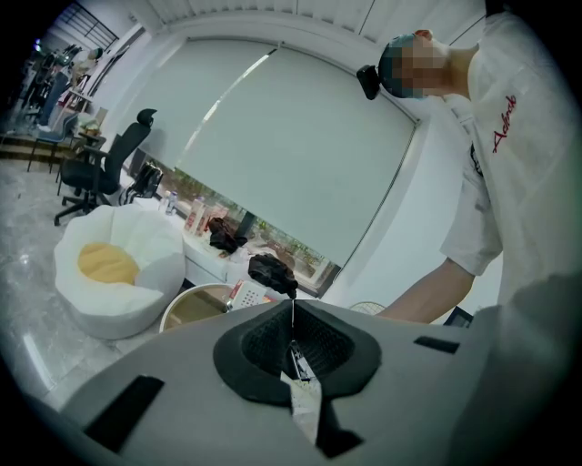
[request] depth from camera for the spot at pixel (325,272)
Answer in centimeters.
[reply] 132.9 cm
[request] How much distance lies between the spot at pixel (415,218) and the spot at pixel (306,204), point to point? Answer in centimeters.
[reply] 92.9 cm
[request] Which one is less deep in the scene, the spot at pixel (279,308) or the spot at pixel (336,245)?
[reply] The spot at pixel (279,308)
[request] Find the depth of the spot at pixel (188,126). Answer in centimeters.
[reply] 93.8 cm
